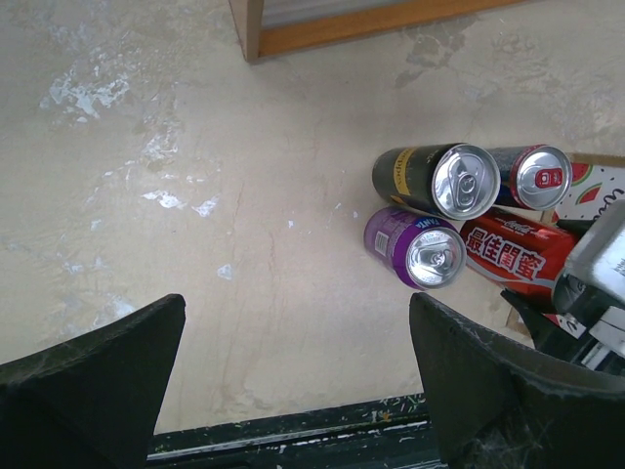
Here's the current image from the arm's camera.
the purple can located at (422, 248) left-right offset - right 9.6 centimetres
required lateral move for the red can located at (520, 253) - right
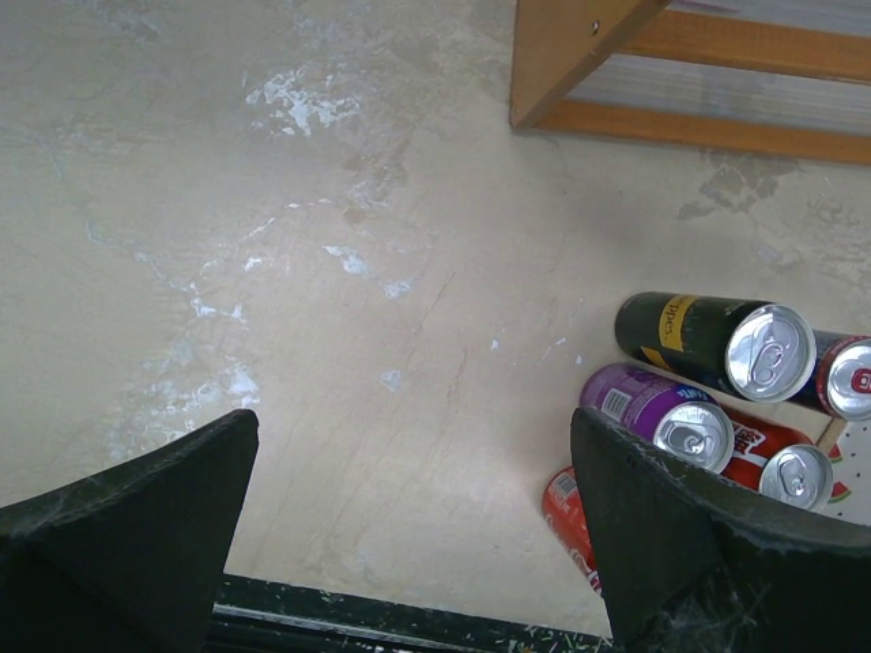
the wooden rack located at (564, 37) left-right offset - right 7.6 centimetres
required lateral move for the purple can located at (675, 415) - right
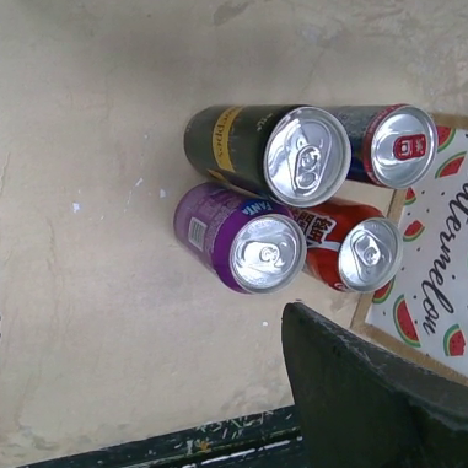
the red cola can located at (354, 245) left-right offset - right 13.7 centimetres
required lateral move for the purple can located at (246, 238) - right
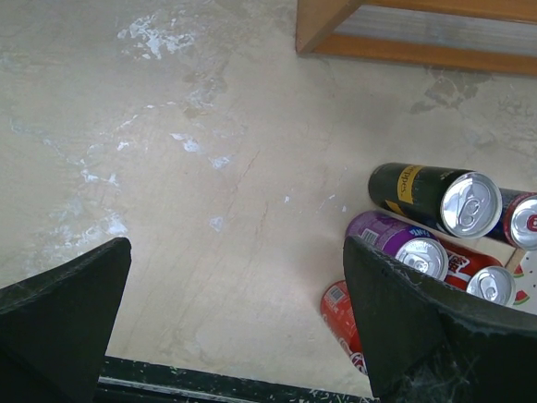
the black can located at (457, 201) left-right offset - right 17.2 centimetres
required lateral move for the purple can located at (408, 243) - right
